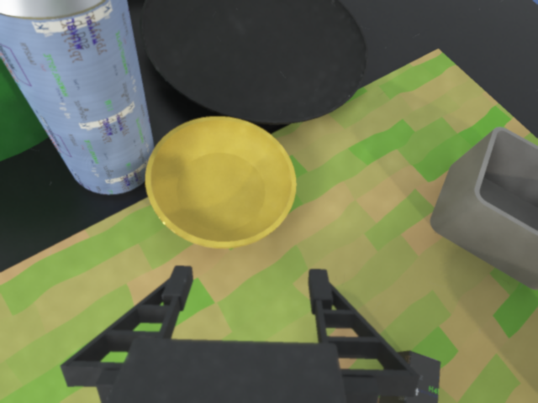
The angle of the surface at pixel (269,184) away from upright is 59°.
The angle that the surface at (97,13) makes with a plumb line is 0°.
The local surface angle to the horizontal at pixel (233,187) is 0°.
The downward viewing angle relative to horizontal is 62°.
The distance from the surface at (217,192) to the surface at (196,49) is 14 cm.
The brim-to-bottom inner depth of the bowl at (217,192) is 2 cm.
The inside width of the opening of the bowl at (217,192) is 9 cm.
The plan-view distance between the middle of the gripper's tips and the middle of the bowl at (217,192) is 7 cm.
